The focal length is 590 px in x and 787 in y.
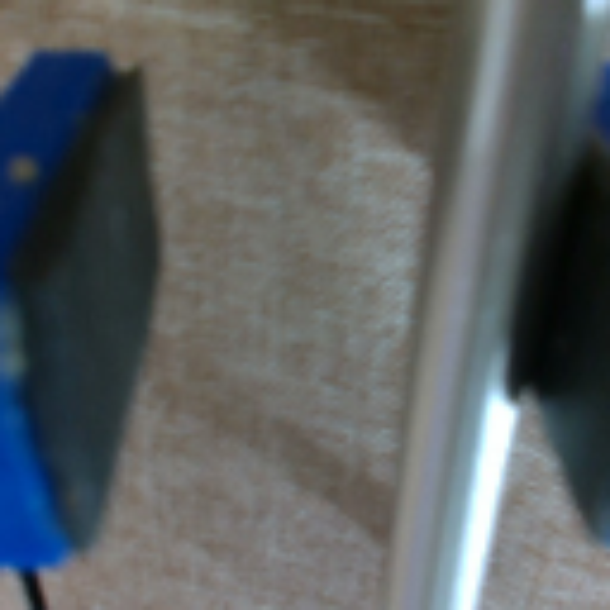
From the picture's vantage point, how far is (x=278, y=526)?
0.115 meters

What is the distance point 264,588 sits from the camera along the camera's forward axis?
4.83 inches

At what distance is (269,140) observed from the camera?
0.085 meters

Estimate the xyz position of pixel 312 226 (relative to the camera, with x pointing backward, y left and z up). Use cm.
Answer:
(-8.8, -0.1, 0.9)

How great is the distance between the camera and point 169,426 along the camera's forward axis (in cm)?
11.2

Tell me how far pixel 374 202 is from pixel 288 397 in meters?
0.032

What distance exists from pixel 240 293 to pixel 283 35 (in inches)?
1.23

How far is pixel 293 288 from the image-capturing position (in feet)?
0.304

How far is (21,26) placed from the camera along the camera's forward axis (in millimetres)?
90

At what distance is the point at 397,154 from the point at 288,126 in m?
0.016

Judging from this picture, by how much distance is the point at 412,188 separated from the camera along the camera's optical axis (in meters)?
0.082

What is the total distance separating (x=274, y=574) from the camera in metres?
0.120

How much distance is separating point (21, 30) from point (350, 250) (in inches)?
2.19

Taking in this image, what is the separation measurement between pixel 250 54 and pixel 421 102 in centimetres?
2.4

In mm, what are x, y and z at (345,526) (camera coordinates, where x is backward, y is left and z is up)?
(-110, -7, -31)

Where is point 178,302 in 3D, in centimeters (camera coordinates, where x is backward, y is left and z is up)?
(-10.0, 2.1, 0.0)

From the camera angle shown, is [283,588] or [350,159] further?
[283,588]

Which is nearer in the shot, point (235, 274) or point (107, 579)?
point (235, 274)

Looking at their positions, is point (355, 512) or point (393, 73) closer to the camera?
point (393, 73)

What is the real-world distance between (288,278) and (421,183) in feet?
0.078

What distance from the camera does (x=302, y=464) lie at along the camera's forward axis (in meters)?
0.107
